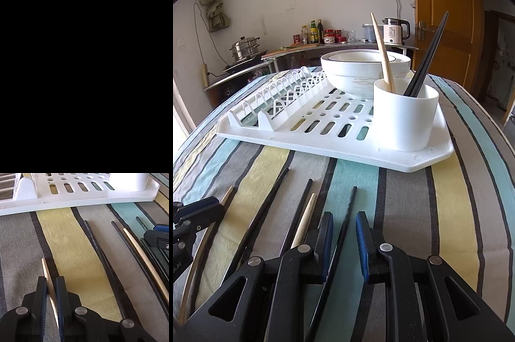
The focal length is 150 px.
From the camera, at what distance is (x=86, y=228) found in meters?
0.176

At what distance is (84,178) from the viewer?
0.237m

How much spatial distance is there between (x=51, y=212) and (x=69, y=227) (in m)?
0.034

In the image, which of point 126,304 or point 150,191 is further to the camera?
point 150,191

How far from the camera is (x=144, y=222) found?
20.0cm

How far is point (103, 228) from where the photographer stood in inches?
7.08

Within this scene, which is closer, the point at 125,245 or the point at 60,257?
the point at 60,257

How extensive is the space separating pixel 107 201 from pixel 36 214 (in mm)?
95

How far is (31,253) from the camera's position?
145 mm

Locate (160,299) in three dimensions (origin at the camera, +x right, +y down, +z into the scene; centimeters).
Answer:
(7.8, 4.3, 13.5)

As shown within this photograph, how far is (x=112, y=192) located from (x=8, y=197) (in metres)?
0.153

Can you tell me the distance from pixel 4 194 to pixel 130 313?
222 millimetres

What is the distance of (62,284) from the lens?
4.26 inches

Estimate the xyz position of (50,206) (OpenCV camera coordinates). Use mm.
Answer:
(-40, -61, 171)

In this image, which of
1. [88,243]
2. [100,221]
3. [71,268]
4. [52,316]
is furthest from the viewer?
[100,221]

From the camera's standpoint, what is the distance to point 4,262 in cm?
13.4

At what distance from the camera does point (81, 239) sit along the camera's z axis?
0.165m

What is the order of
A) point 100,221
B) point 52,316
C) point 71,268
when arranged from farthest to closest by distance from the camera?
point 100,221, point 71,268, point 52,316

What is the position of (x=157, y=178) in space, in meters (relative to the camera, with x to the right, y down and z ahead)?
(0.197, -0.187, 0.316)

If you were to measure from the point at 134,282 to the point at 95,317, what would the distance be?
0.079 m

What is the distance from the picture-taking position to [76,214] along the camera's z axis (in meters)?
0.188

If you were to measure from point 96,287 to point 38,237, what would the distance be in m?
0.081
